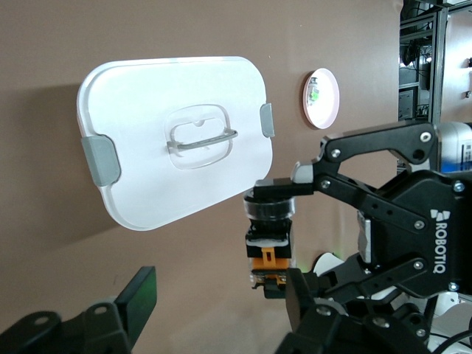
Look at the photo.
What do the fingertips have to move, sideways, up/down and forward/back, to reach the switch?
That's 3.1 cm to the right, 2.0 cm up and 1.9 cm forward.
How far ahead of your fingertips is the box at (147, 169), counting only the way the gripper faces?
25.0 cm in the pointing direction.
Which way is the box, left or right of the gripper jaws?
Left.
quick one: wrist camera frame, up or down for the fingers to point at the box
Up, in its own frame.
